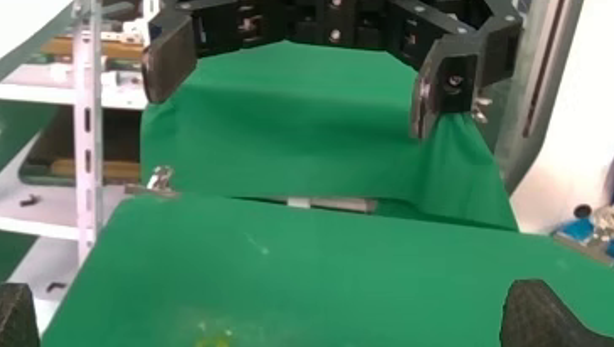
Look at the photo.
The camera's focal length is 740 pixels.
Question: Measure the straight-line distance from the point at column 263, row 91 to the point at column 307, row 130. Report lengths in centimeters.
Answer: They're about 10.7 centimeters apart.

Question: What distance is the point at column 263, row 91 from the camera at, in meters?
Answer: Estimated at 1.309 meters.

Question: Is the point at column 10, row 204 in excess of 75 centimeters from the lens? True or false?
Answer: true

